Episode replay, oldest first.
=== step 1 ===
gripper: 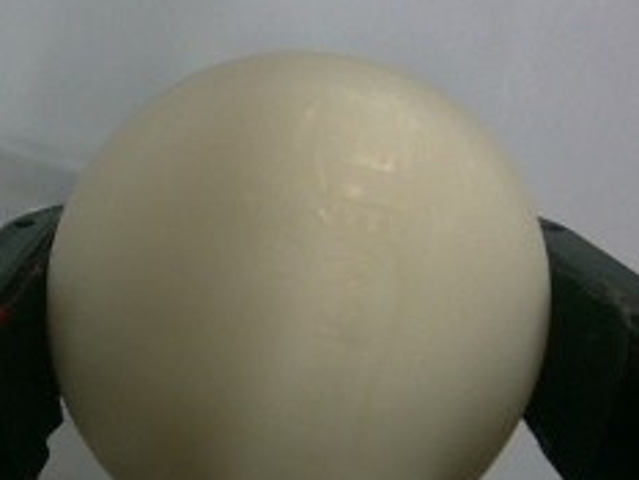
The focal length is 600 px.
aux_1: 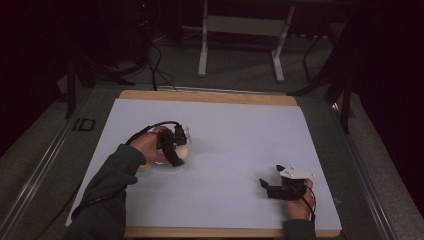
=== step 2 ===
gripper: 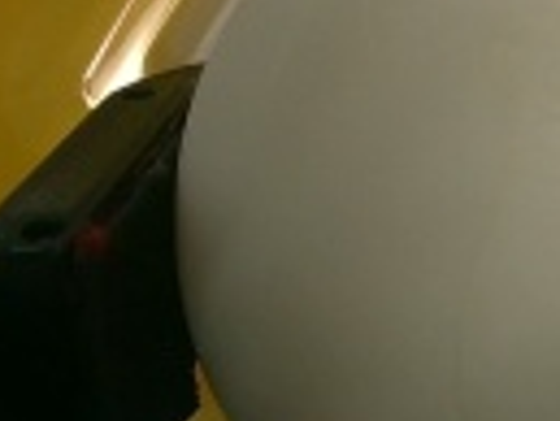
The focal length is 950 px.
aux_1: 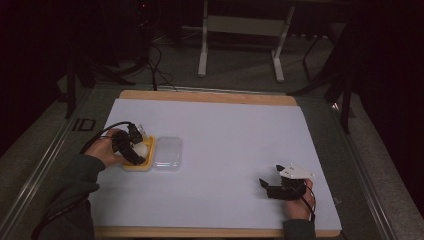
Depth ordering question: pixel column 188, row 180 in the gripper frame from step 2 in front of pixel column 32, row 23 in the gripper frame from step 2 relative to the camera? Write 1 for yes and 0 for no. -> 1
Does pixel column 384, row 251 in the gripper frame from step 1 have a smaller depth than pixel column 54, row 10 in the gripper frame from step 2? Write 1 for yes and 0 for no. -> 1
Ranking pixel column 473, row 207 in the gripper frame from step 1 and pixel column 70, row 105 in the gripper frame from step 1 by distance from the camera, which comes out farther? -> pixel column 70, row 105 in the gripper frame from step 1
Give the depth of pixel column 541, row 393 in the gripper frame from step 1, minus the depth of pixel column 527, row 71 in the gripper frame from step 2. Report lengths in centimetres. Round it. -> 2
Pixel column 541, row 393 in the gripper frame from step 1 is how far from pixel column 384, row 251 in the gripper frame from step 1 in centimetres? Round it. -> 4
